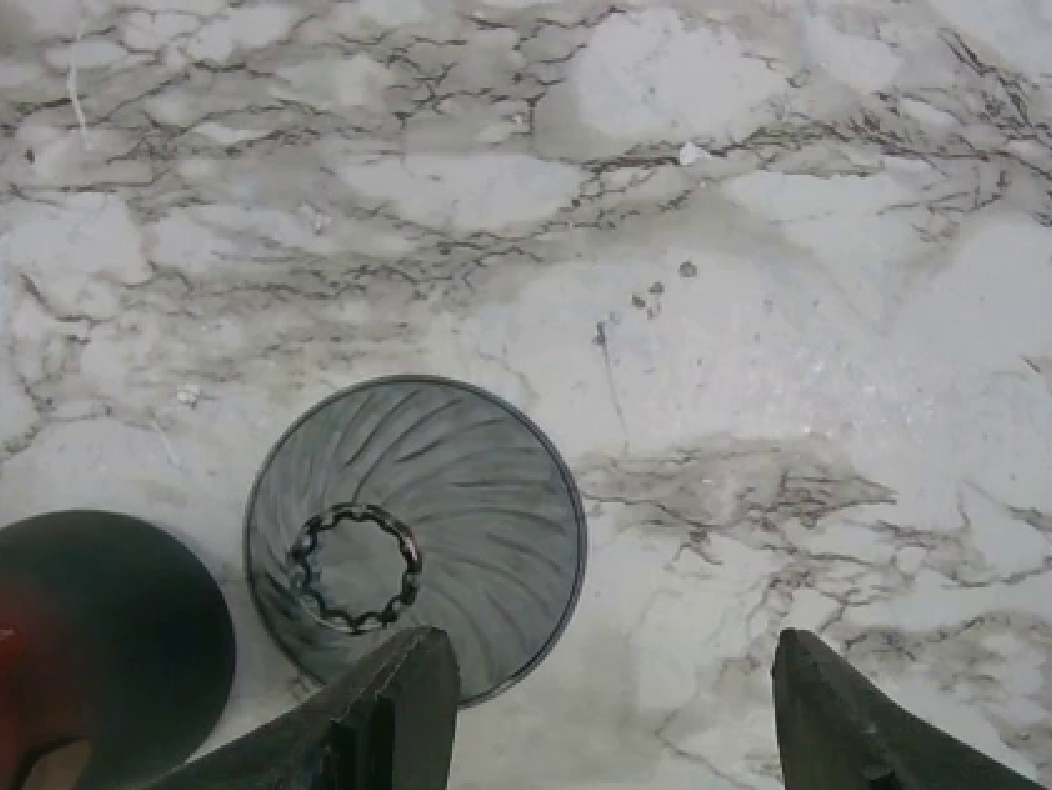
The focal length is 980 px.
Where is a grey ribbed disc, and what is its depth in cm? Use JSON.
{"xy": [398, 533], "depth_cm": 23.8}
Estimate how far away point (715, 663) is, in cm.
32.7
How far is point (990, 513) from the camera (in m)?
0.330
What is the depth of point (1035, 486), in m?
0.331
